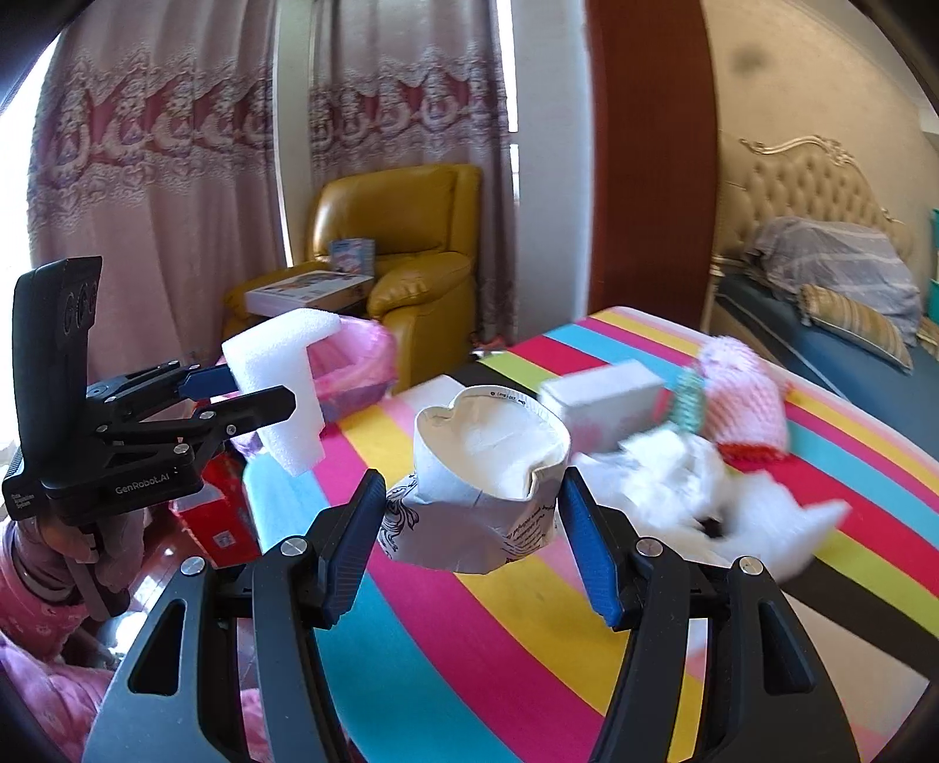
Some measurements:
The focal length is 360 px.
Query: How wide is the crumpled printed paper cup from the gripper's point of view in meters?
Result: About 0.047 metres.
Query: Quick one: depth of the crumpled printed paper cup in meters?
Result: Approximately 0.102 metres.
